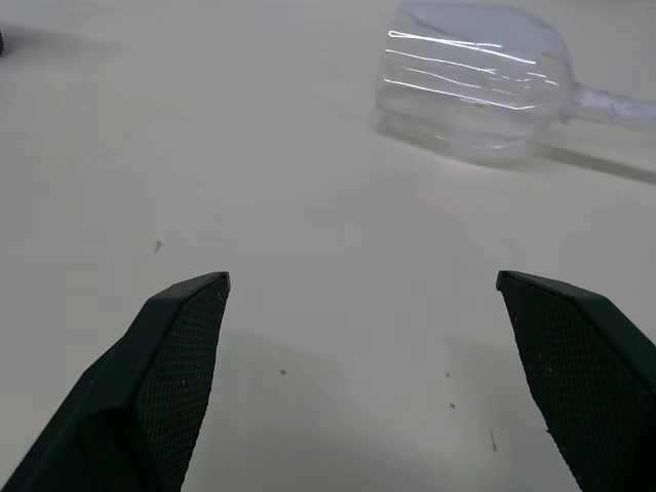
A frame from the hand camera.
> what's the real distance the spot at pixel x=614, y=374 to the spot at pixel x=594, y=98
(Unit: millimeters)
Around 168 mm.
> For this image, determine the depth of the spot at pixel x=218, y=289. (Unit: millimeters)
Around 94 mm.
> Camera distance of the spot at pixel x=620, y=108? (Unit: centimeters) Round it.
Around 18 cm.
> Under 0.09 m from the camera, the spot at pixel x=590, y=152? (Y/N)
N.
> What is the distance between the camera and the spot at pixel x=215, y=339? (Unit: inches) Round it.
Around 4 in.
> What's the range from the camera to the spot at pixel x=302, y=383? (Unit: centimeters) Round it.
Around 11 cm.
